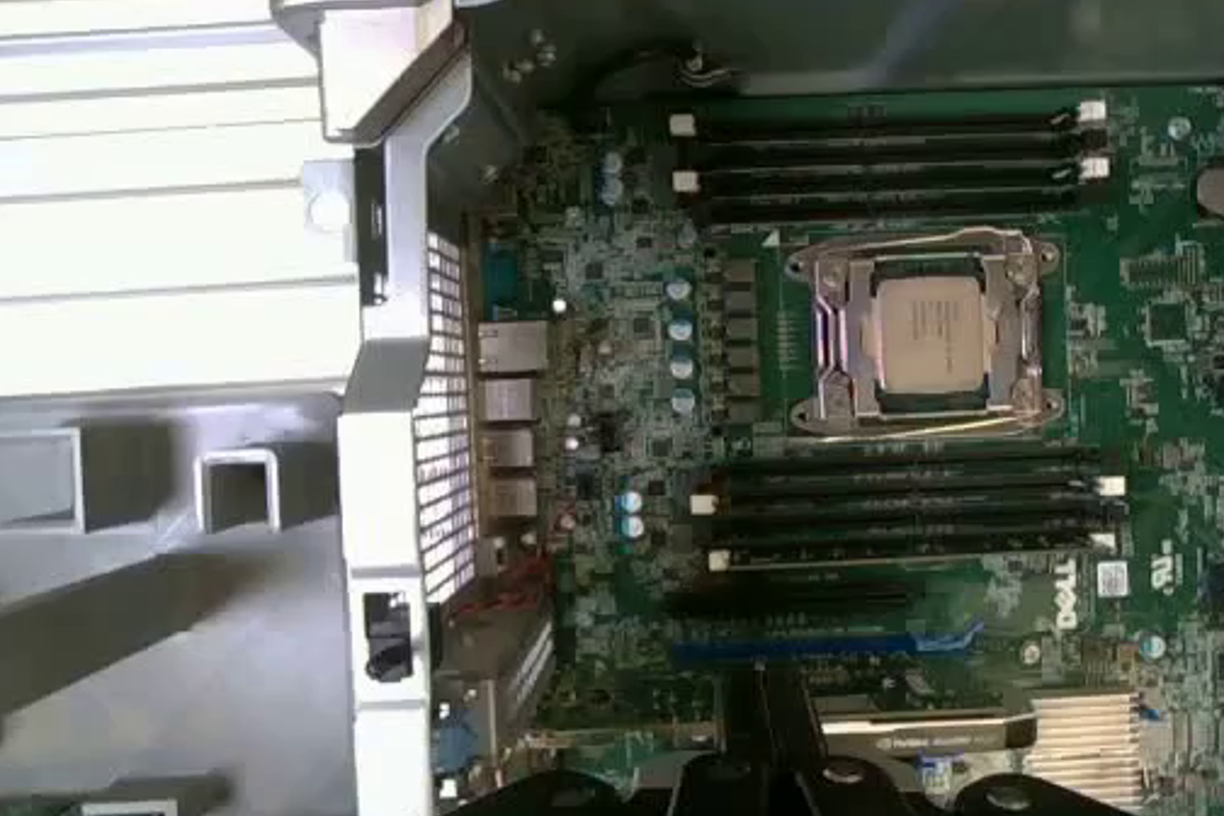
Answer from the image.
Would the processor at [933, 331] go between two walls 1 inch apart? No
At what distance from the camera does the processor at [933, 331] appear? 35.0 centimeters
